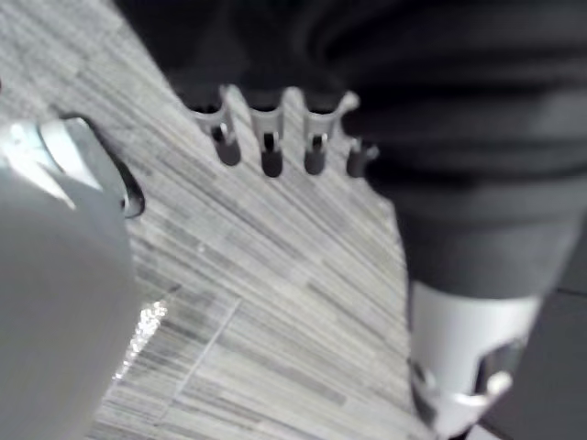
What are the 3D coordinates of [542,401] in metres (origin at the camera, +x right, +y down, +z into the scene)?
(0.511, 0.373, 0.570)

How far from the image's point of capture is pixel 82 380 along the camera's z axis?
16.7 cm

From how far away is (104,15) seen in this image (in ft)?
1.632

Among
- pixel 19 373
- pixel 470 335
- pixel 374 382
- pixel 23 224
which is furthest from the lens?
pixel 374 382

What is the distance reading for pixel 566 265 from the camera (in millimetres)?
683

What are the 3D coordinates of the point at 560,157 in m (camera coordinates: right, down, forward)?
(0.045, -0.012, 0.048)

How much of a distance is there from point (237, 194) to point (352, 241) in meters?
0.348

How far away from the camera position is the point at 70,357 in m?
0.161

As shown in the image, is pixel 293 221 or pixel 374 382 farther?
pixel 374 382

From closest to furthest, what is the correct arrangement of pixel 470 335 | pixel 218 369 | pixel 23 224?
1. pixel 470 335
2. pixel 23 224
3. pixel 218 369

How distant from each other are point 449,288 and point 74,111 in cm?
64.6

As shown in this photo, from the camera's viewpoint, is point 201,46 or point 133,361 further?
point 133,361

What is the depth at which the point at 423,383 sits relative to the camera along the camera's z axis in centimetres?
8.3

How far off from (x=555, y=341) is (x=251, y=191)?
769 mm

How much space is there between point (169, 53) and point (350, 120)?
57 millimetres

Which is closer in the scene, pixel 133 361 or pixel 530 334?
pixel 133 361

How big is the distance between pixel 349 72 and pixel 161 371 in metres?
0.696

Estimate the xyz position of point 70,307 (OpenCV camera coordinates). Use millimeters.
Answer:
(-142, 50, 169)

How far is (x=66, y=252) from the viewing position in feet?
0.620

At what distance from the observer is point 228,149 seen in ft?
0.539

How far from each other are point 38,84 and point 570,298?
1170 mm

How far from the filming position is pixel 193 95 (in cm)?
11.0

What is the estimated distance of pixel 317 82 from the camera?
3.41 inches
